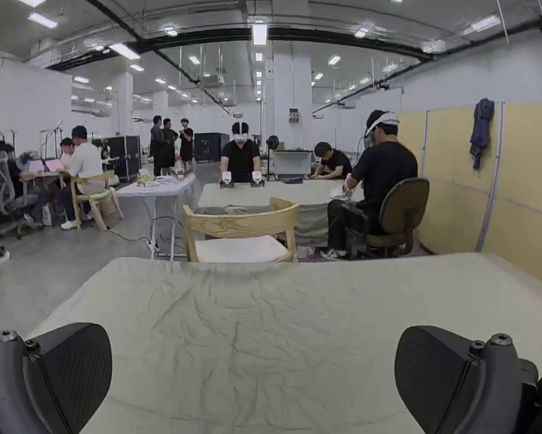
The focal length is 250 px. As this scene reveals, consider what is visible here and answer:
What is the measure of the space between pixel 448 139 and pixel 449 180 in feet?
1.21

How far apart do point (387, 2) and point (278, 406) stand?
8577 mm

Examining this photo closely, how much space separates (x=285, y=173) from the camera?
6456 millimetres

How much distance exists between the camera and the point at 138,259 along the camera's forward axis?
1.02 m

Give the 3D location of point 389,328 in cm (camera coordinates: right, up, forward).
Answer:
(35.2, -33.4, 65.7)

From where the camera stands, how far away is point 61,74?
398.4 centimetres

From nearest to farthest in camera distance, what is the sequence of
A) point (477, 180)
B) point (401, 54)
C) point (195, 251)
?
point (195, 251)
point (477, 180)
point (401, 54)

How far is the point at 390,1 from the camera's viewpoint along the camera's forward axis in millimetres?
4868

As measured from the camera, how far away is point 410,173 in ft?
4.96

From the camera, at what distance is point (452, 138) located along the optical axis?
178.1 cm

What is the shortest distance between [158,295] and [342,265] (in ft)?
2.43

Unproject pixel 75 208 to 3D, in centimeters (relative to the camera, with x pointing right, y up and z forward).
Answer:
(-237.2, 7.1, 247.5)

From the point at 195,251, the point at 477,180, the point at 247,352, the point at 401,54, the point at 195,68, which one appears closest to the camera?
the point at 247,352

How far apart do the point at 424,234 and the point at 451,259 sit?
135.4cm

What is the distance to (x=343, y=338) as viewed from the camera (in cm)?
64.0

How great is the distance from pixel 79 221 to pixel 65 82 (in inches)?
180.50

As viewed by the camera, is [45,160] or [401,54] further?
[401,54]

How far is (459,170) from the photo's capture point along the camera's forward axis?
1.73 m

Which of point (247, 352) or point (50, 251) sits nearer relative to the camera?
point (247, 352)

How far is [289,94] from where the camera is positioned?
19.689 feet

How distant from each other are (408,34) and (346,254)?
7.73 meters

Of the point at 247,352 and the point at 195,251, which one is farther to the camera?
the point at 195,251

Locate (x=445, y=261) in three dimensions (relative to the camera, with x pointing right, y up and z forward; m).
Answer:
(0.851, -0.225, 1.039)
